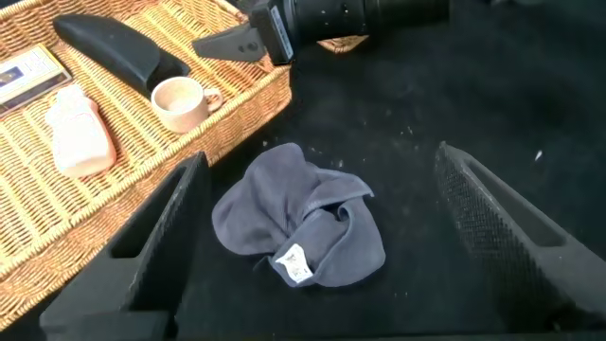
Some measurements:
Query: How far does the camera sit from point x=50, y=15? Answer in a sentence.
Result: From the viewpoint of this photo, point x=50, y=15 is 39.6 cm away.
Query: How far does point x=482, y=105 lie from the point of view of this shot? Answer in a sentence.
Result: Point x=482, y=105 has a depth from the camera of 39.3 cm.
Query: Roughly how far is point x=154, y=75 from point x=365, y=209 in the actual scene? Answer in a sentence.
Result: Point x=154, y=75 and point x=365, y=209 sit about 28.3 cm from each other.
Query: How much distance separates the camera from point x=67, y=34? Answer in a sentence.
Result: The distance from the camera to point x=67, y=34 is 38.3 cm.
